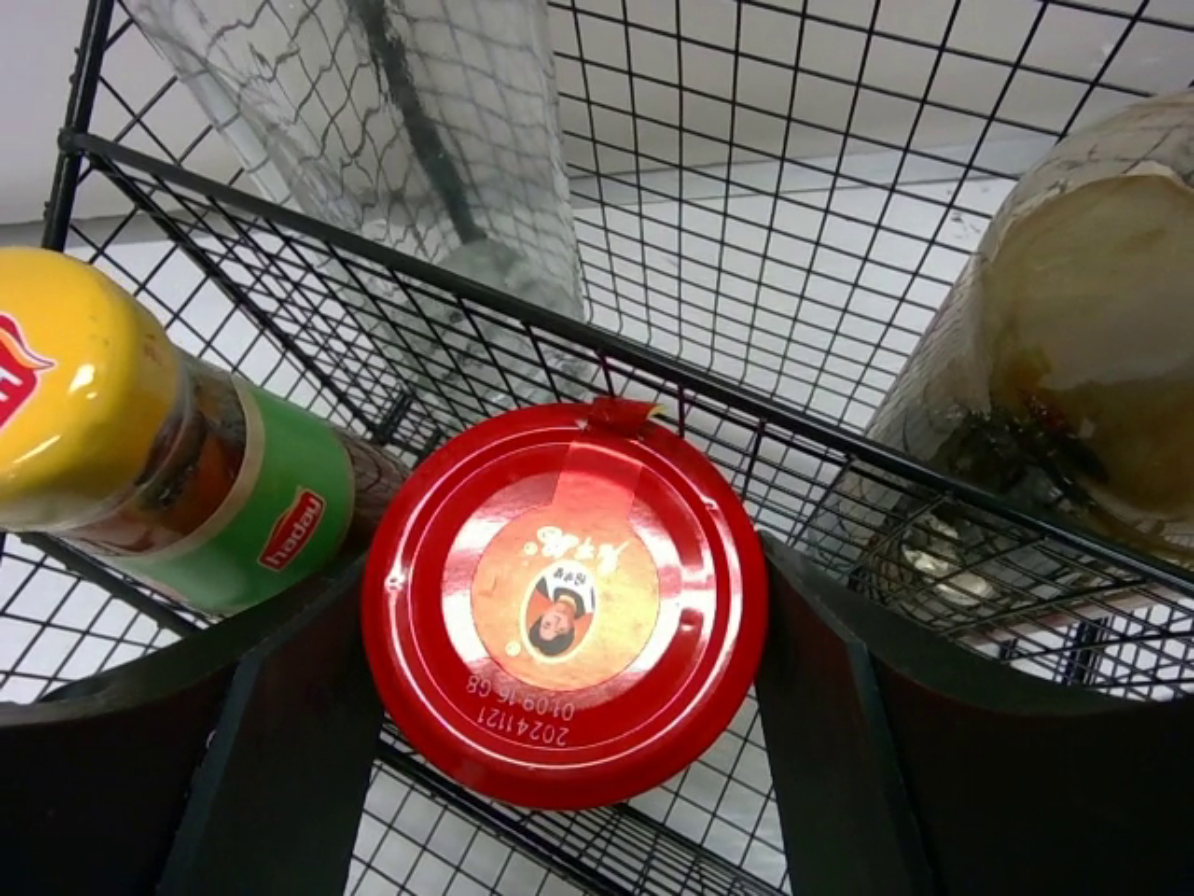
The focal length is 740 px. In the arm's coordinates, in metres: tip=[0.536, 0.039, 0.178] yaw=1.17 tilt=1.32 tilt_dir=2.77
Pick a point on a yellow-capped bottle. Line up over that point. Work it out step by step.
Yellow-capped bottle: pixel (112, 430)
Where the gripper would land: (574, 548)
Offset right in the picture ≈ -0.041 m
Offset up in the picture ≈ -0.009 m (as if seen from straight overhead; perspective puts the point's pixel above the landing spot)
Picture right, in the arm's axes = (cos(yaw), sin(yaw)) = (cos(1.17), sin(1.17)) = (0.390, 0.921)
Picture up, in the arm's axes = (-sin(yaw), cos(yaw)) = (-0.921, 0.390)
Move = offset right * picture right + offset up * picture up = -0.041 * (0.390, 0.921) + (-0.009) * (-0.921, 0.390) = (-0.008, -0.041) m
New position = tip + move = (0.536, 0.039) + (-0.008, -0.041) = (0.528, -0.002) m
Distance to move = sqrt((-0.008)^2 + (-0.041)^2) = 0.042 m
Lined up before the move (within 0.02 m)? 0.042 >= 0.02, so no
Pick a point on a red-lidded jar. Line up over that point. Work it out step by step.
Red-lidded jar: pixel (564, 598)
Where the gripper would land: (574, 548)
Offset right in the picture ≈ 0.003 m
Offset up in the picture ≈ -0.018 m
Picture right, in the arm's axes = (cos(yaw), sin(yaw)) = (cos(1.17), sin(1.17)) = (0.390, 0.921)
Picture up, in the arm's axes = (-sin(yaw), cos(yaw)) = (-0.921, 0.390)
Move = offset right * picture right + offset up * picture up = 0.003 * (0.390, 0.921) + (-0.018) * (-0.921, 0.390) = (0.018, -0.004) m
New position = tip + move = (0.536, 0.039) + (0.018, -0.004) = (0.554, 0.035) m
Distance to move = sqrt(0.018^2 + (-0.004)^2) = 0.018 m
Lined up before the move (within 0.02 m)? 0.018 < 0.02, so yes
